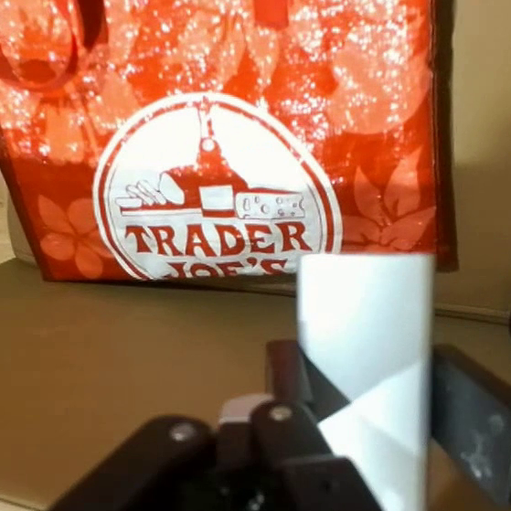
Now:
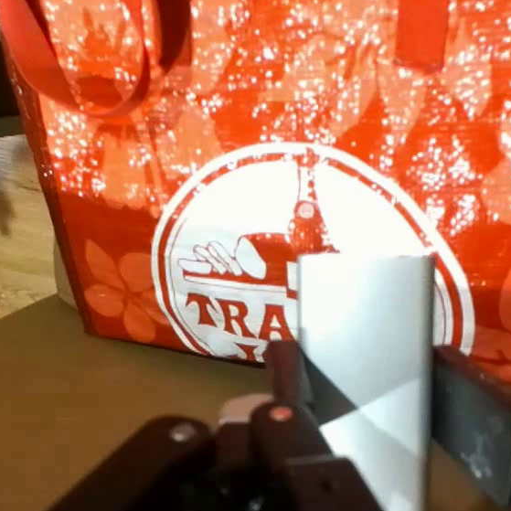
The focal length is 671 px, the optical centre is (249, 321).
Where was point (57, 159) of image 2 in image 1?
[8, 130]
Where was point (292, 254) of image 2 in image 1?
[203, 182]
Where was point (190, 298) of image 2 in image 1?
[128, 230]
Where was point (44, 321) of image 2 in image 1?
[4, 278]
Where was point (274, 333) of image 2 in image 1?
[197, 248]
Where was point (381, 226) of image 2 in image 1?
[263, 147]
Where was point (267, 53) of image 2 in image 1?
[164, 28]
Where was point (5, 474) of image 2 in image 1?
[0, 366]
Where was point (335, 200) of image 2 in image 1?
[228, 133]
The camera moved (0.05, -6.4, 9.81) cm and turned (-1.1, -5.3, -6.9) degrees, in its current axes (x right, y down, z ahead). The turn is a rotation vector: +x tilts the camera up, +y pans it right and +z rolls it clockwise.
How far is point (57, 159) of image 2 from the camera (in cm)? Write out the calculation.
In image 1: (8, 130)
Lens distortion: small
Corrected for the turn = (8, 130) rotated by (1.1, 5.3, 6.9) degrees = (99, 98)
Parallax in y = 98 - 159 = -61 px
Pixels from centre = 98 - 321 = -223 px
Depth = (focal length · move down - pixels from centre · move ahead) / parallax = (671 · (-6.4) - (-223) · 9.81) / (-61) = (-4294.4 - (-2187.63)) / (-61) = -2106.77 / (-61) = 34.5 cm
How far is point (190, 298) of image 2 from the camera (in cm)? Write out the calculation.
In image 1: (128, 230)
Lens distortion: small
Corrected for the turn = (128, 230) rotated by (1.1, 5.3, 6.9) degrees = (203, 208)
Parallax in y = 208 - 298 = -90 px
Pixels from centre = 208 - 321 = -113 px
Depth = (focal length · move down - pixels from centre · move ahead) / parallax = (671 · (-6.4) - (-113) · 9.81) / (-90) = (-4294.4 - (-1108.53)) / (-90) = -3185.87 / (-90) = 35.4 cm
